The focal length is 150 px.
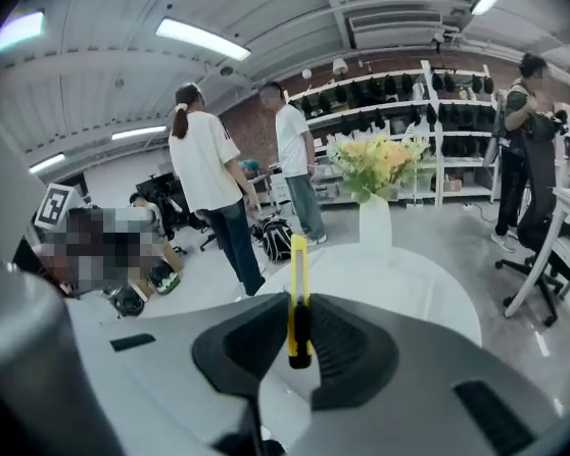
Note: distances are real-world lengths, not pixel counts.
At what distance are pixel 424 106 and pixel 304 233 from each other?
227.0cm

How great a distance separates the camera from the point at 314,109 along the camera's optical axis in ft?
6.059

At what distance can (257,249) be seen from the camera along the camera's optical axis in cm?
193.1

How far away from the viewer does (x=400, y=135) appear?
146.0cm

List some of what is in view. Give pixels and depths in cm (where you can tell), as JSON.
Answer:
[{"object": "yellow utility knife", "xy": [298, 268]}, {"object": "vase", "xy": [375, 223], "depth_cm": 28.5}]

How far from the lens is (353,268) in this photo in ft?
0.939

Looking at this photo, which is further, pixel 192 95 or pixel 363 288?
pixel 192 95

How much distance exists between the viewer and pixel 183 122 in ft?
2.346

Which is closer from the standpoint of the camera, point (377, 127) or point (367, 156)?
point (367, 156)

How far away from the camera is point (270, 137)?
9.553ft

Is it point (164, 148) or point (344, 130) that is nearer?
point (344, 130)

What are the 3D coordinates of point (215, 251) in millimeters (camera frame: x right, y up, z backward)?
(-1066, -361, -2248)

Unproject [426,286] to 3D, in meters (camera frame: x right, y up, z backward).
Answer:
(0.226, -0.099, -0.183)

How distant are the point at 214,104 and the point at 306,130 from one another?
333.7 centimetres

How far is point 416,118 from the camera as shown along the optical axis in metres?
1.237

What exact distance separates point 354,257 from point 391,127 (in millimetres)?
2210

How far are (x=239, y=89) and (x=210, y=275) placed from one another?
358.6 centimetres

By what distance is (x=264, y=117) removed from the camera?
9.049 feet
